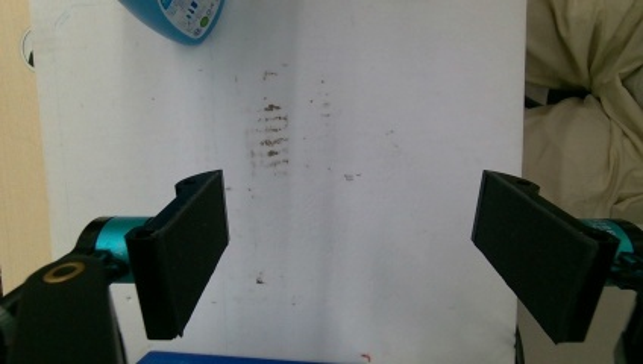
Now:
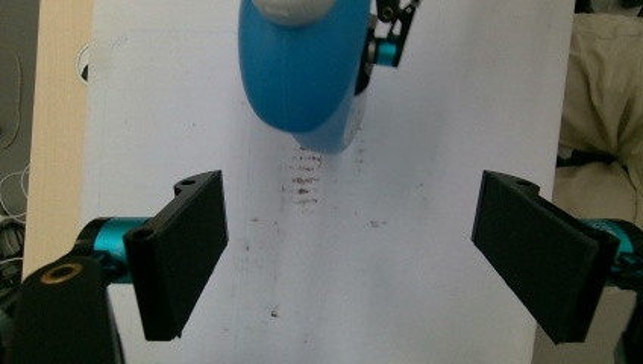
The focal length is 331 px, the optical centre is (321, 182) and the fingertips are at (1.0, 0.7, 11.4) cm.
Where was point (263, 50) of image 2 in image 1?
out of view
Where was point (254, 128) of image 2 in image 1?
[214, 94]
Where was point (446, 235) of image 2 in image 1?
[423, 180]
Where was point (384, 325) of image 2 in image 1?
[370, 278]
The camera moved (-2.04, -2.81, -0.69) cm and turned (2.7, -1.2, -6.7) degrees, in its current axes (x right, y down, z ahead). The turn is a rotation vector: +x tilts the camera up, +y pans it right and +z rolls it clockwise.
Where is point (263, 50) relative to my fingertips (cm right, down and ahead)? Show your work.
In image 1: out of view, so can't triangulate
Depth ~ 12.2 cm
Right of the camera = (x - centre x) * depth / focal length = (263 - 321) * 12.2 / 331 = -2.1 cm
Down from the camera = (y - centre y) * depth / focal length = (50 - 182) * 12.2 / 331 = -4.9 cm
Offset = (right, down, depth) - fingertips = (-2.1, -4.9, 12.2) - (1.0, 0.7, 11.4) = (-3.1, -5.6, 0.8) cm
Between the fingers? no
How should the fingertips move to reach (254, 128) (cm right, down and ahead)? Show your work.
In image 1: (214, 94)
Lens distortion: small
Without the rotation = (214, 94) rotated by (-2.7, 1.2, 6.7) degrees = (233, 100)
Shift in y = 100 - 128 = -28 px
Pixels from centre = 100 - 182 = -82 px
Depth = (focal length * move down - pixels from centre * move ahead) / shift = (331 * (-2.81) - (-82) * (-0.69)) / (-28) = (-930.11 - 56.58) / (-28) = -986.69 / (-28) = 35.2 cm
Right of the camera = (x - centre x) * depth / focal length = (254 - 321) * 35.2 / 331 = -7.1 cm
Down from the camera = (y - centre y) * depth / focal length = (128 - 182) * 35.2 / 331 = -5.7 cm
Offset = (right, down, depth) - fingertips = (-7.1, -5.7, 35.2) - (1.0, 0.7, 11.4) = (-8.1, -6.4, 23.8) cm
Between the fingers? no
